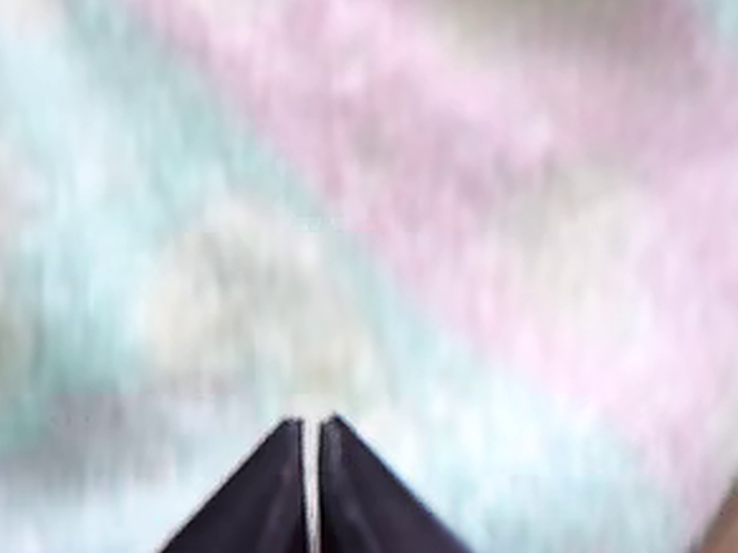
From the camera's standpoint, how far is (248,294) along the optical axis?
0.161 metres

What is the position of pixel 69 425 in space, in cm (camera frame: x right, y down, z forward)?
(-3.8, 1.9, 14.5)

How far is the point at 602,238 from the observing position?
0.626 ft

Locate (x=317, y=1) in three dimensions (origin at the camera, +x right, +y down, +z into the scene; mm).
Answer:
(-8, -44, 181)

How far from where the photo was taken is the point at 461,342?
17.4cm

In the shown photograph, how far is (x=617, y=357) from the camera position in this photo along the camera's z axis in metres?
0.185

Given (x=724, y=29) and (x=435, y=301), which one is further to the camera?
(x=724, y=29)

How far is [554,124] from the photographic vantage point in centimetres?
19.3

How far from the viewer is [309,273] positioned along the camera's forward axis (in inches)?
6.55

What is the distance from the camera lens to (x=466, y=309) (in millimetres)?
176

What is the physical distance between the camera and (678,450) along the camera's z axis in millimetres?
182

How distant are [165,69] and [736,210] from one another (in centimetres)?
10.2

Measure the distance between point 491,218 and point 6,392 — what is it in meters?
0.080

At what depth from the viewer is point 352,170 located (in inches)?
6.87

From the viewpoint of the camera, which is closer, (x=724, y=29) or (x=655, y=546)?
(x=655, y=546)

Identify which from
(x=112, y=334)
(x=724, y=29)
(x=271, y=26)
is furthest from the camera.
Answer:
(x=724, y=29)

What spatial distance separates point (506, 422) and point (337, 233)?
3.7cm

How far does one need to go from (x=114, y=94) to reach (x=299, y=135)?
2.9 centimetres

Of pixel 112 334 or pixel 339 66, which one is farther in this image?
pixel 339 66

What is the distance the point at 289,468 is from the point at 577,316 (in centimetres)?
8.0

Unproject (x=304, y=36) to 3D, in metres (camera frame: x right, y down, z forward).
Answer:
(-0.010, -0.038, 0.178)

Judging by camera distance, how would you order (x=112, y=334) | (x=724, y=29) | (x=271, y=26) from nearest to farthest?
1. (x=112, y=334)
2. (x=271, y=26)
3. (x=724, y=29)

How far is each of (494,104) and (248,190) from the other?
4.7 cm
